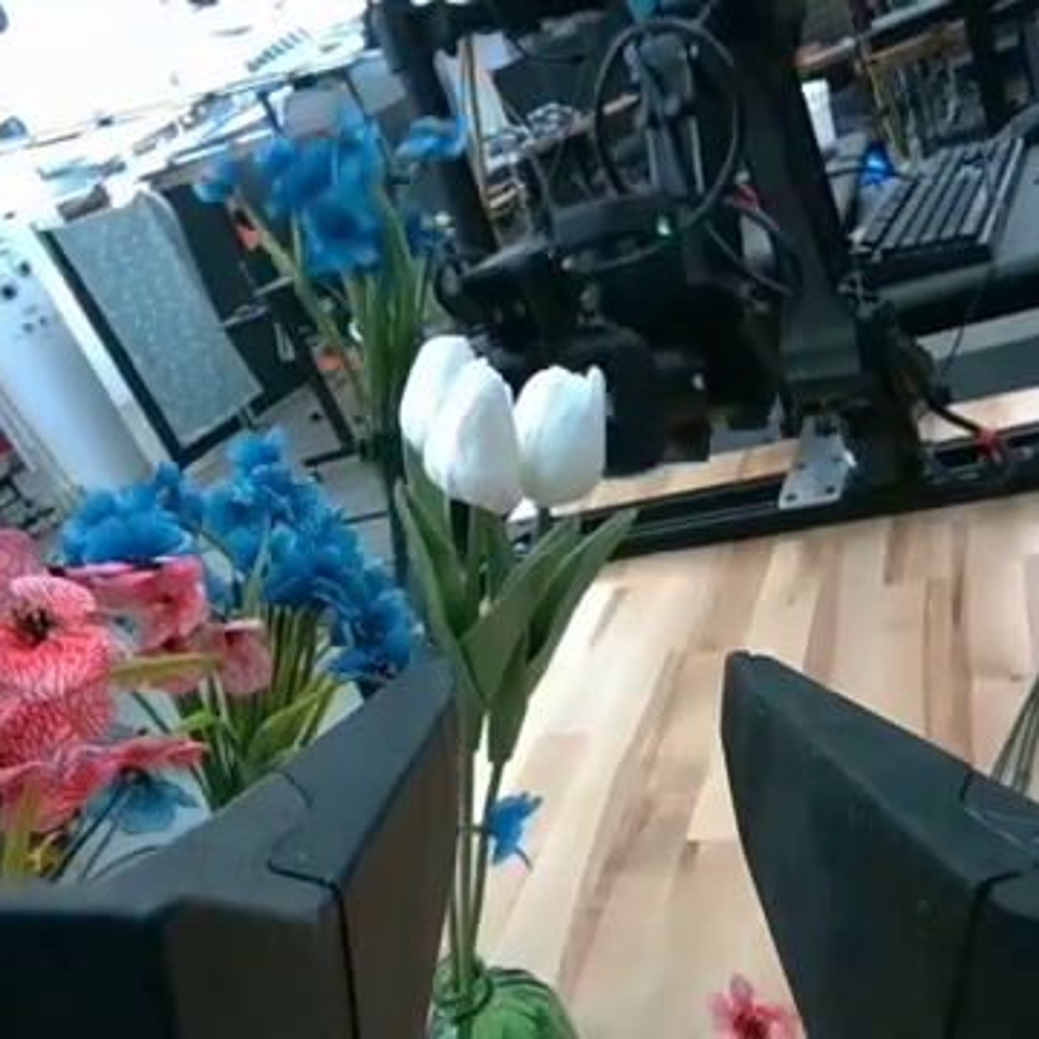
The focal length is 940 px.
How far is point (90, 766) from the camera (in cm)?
16.8
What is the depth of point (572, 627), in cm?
75.8
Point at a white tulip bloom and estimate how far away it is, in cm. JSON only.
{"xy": [564, 399], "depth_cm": 29.5}
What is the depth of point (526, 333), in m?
0.44
